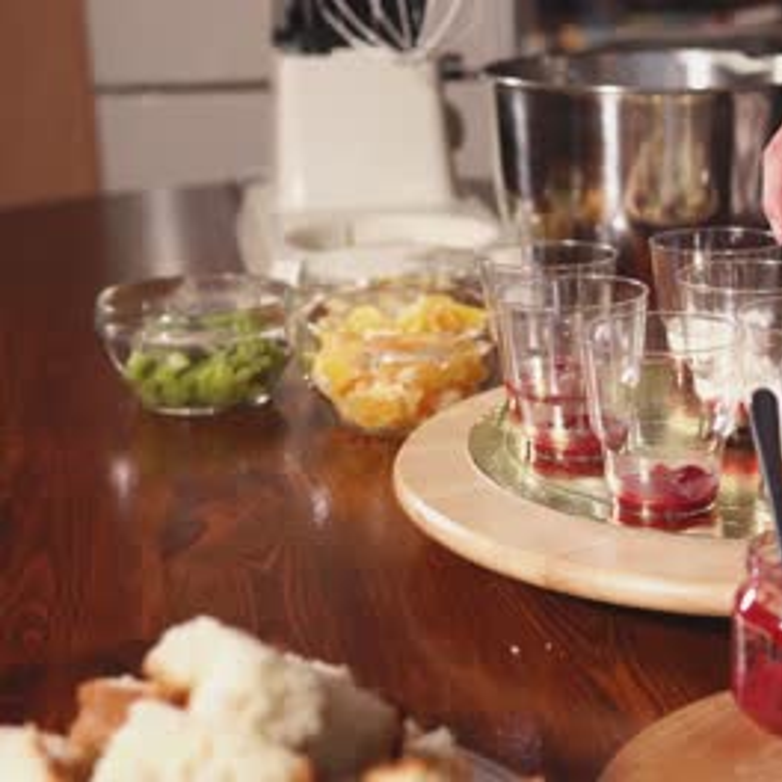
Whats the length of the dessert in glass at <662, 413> 0.10 m
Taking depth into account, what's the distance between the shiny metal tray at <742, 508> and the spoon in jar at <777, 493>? 0.17 m
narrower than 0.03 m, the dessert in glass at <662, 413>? no
